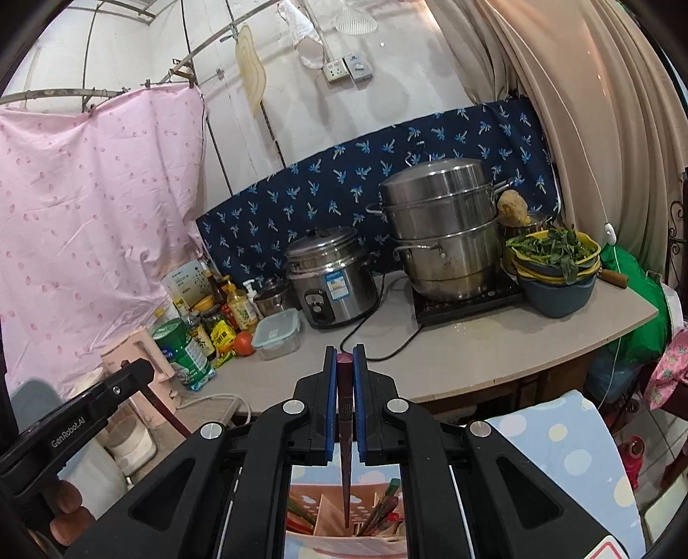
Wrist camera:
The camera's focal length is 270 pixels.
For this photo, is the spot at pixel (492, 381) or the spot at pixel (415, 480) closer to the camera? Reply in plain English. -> Of the spot at pixel (492, 381) and the spot at pixel (415, 480), the camera is closer to the spot at pixel (415, 480).
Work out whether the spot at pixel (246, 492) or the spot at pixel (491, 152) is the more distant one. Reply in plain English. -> Of the two, the spot at pixel (246, 492) and the spot at pixel (491, 152), the farther is the spot at pixel (491, 152).
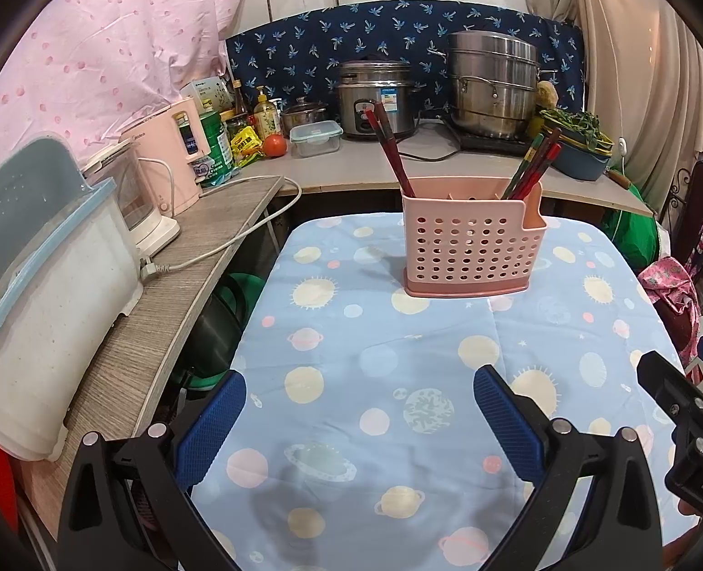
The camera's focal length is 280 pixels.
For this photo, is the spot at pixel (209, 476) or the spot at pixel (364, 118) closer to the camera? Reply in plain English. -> Of the spot at pixel (209, 476) and the spot at pixel (364, 118), the camera is closer to the spot at pixel (209, 476).
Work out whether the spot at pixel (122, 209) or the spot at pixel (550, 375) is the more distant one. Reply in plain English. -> Of the two, the spot at pixel (122, 209) and the spot at pixel (550, 375), the farther is the spot at pixel (122, 209).
